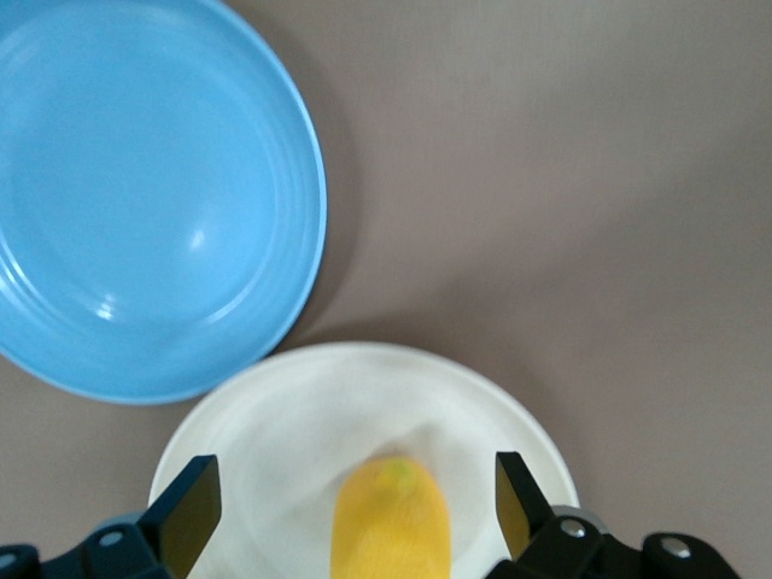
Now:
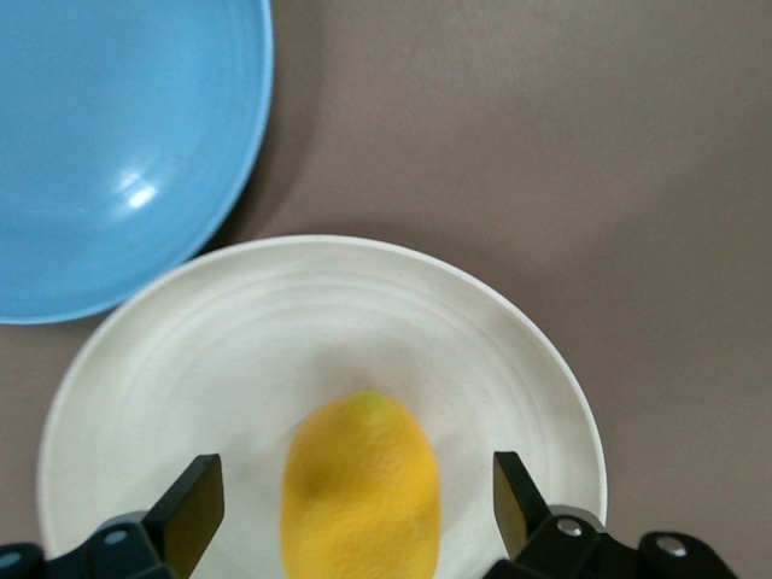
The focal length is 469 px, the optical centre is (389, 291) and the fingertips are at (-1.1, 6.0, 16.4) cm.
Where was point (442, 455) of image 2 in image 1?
[453, 503]
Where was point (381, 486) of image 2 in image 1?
[406, 535]
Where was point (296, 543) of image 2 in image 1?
[343, 575]
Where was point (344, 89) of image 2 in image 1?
[378, 221]
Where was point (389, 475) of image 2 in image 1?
[412, 527]
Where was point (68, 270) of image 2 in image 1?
[168, 360]
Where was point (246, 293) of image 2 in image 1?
[303, 385]
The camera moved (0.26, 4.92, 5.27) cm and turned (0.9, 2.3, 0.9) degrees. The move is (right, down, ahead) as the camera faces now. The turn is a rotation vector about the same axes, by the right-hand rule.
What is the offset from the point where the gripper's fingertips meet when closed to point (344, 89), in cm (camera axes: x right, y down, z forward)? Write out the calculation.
Same point in image 1: (378, 221)
Lens distortion: small
Without the rotation = (378, 221) rotated by (-0.9, -2.3, -0.9) degrees = (358, 229)
Shift in y = 229 - 89 = 140 px
Pixels from centre = 229 - 291 = -62 px
Depth = (focal length · move down - pixels from centre · move ahead) / shift = (469 · 4.92 - (-62) · 5.27) / 140 = (2307.48 - (-326.74)) / 140 = 2634.22 / 140 = 18.8 cm
Right of the camera = (x - centre x) · depth / focal length = (344 - 389) · 18.8 / 469 = -1.8 cm
Down from the camera = (y - centre y) · depth / focal length = (89 - 291) · 18.8 / 469 = -8.1 cm
From the fingertips = (right, down, depth) - fingertips = (-1.8, -8.1, 18.8) - (-1.1, 6.0, 16.4) = (-0.7, -14.1, 2.4) cm
If I closed now, would that point be between the fingertips? no
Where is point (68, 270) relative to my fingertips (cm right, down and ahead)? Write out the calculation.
Same point in image 1: (168, 360)
Lens distortion: small
Without the rotation = (168, 360) rotated by (-0.9, -2.3, -0.9) degrees = (145, 373)
Shift in y = 373 - 270 = 103 px
Pixels from centre = 373 - 291 = 82 px
Depth = (focal length · move down - pixels from centre · move ahead) / shift = (469 · 4.92 - 82 · 5.27) / 103 = (2307.48 - 432.14) / 103 = 1875.34 / 103 = 18.2 cm
Right of the camera ≈ -12.6 cm
Down from the camera ≈ -0.8 cm
From the fingertips = (right, down, depth) - fingertips = (-12.6, -0.8, 18.2) - (-1.1, 6.0, 16.4) = (-11.5, -6.8, 1.8) cm
If I closed now, would that point be between the fingertips? no
